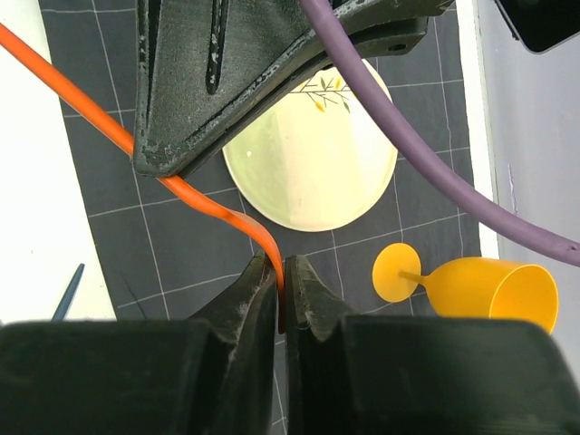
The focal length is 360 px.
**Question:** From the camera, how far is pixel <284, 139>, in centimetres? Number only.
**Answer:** 37.4

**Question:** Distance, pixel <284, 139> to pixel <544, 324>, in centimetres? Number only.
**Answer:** 29.8

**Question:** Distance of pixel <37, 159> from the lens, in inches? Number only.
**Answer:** 11.8

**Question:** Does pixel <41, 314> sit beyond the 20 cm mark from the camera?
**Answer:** yes

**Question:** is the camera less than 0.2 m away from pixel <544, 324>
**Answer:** no

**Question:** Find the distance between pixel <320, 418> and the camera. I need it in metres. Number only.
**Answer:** 0.049

